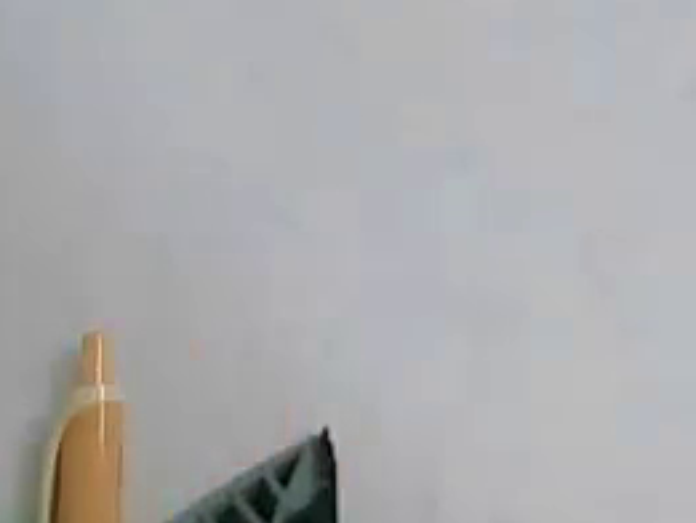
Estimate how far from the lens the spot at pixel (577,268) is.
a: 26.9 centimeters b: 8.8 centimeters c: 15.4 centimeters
a
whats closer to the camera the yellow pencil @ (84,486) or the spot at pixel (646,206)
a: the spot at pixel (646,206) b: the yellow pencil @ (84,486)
b
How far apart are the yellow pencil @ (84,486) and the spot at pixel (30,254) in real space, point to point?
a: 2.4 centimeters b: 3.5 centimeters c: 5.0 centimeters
c
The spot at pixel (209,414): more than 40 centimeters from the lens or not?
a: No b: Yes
a
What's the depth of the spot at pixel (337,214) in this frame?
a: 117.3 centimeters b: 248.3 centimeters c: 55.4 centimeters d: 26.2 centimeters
d
